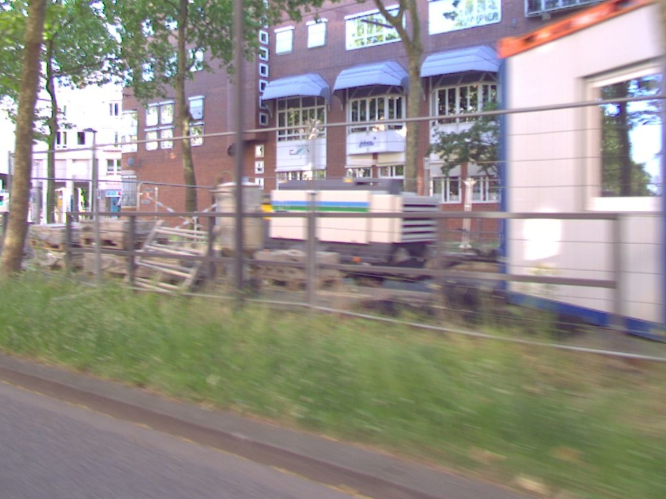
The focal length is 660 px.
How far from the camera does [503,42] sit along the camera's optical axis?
23.0 feet

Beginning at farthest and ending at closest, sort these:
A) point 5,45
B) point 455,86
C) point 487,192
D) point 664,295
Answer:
point 487,192
point 455,86
point 5,45
point 664,295

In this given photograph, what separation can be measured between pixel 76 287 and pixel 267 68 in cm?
3487

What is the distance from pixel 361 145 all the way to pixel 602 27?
3054 centimetres

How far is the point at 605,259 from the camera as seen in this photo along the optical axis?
567cm

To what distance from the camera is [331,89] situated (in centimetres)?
3810

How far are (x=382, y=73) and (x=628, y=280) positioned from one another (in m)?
29.9

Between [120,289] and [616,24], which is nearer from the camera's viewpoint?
[616,24]

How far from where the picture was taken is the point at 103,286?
8.44m

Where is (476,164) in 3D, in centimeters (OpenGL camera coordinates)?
(713, 409, -3244)

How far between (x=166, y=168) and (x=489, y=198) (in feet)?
82.6

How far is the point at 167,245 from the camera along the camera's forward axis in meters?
8.69

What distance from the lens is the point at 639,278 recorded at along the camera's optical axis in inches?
208

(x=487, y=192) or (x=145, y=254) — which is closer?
(x=145, y=254)

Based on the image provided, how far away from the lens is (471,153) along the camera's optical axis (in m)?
27.8

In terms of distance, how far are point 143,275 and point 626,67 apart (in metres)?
6.39

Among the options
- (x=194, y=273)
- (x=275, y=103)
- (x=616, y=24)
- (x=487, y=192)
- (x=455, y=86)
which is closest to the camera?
(x=616, y=24)

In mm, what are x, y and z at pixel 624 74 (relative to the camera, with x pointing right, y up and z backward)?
(2499, 1458, -5513)

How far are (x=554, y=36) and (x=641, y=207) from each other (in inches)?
75.2

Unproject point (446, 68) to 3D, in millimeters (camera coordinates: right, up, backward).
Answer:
(5472, 8481, -31139)

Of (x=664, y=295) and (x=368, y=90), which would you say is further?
(x=368, y=90)

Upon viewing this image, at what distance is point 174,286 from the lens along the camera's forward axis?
7990mm

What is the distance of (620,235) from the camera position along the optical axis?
548cm
